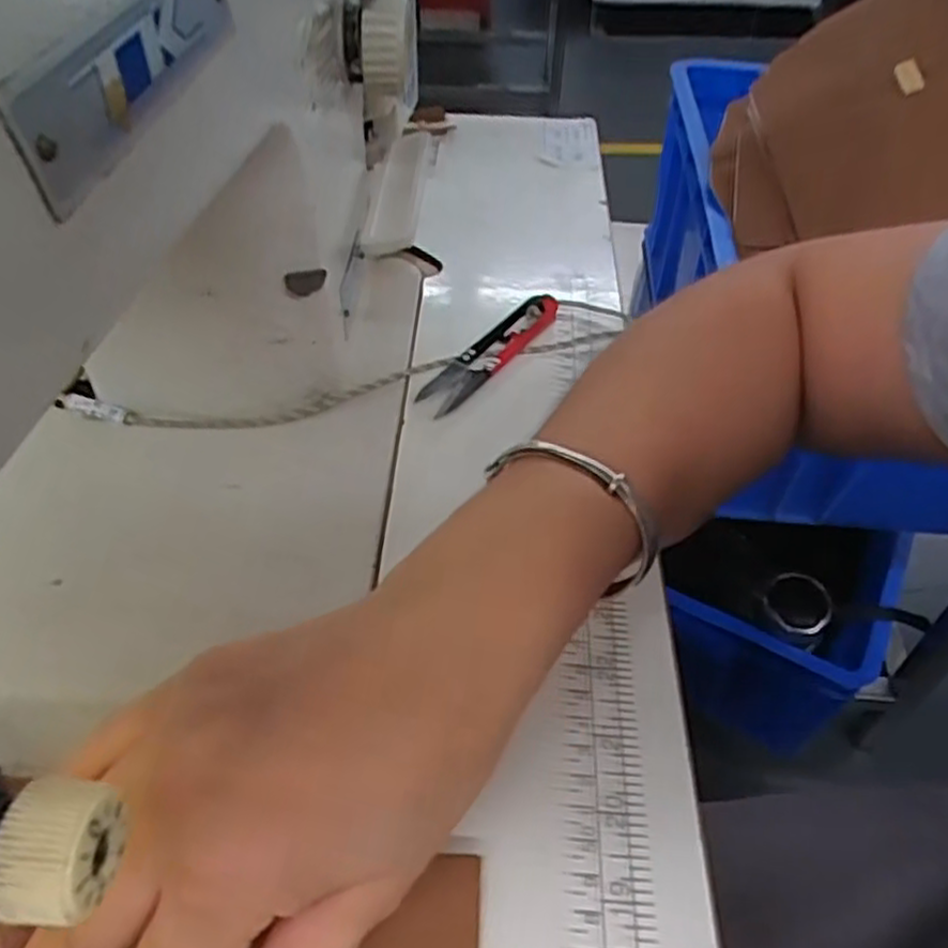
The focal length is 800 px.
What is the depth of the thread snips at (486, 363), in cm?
40.2
